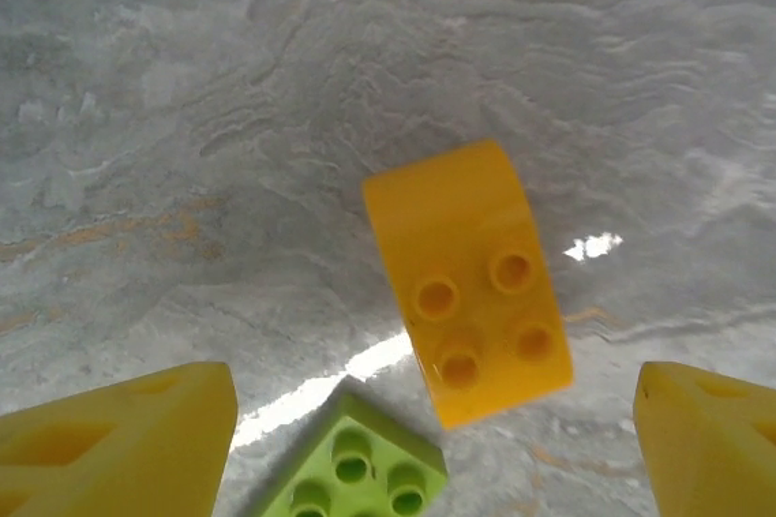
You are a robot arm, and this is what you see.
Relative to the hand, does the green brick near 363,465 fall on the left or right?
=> left
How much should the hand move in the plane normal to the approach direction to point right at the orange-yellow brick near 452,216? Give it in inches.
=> right: 0.1 in / up: 0.8 in
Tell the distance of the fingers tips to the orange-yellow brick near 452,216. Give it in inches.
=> approx. 1.3 in
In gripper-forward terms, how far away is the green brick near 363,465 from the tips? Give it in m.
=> approx. 0.014 m
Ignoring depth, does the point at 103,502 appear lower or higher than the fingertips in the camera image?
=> lower
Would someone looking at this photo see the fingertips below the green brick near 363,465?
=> no
